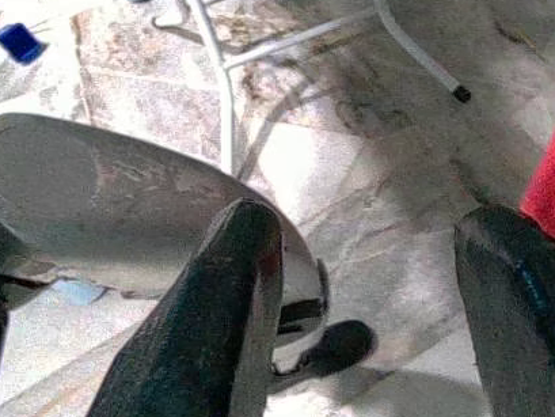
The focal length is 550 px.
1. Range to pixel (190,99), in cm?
116.9 centimeters
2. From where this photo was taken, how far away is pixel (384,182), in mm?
932 millimeters
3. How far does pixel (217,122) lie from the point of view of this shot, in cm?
111.2 centimeters
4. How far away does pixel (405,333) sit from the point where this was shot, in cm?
79.2 centimeters
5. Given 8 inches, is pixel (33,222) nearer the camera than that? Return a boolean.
False
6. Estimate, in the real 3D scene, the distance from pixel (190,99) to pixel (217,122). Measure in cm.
10.3 centimeters
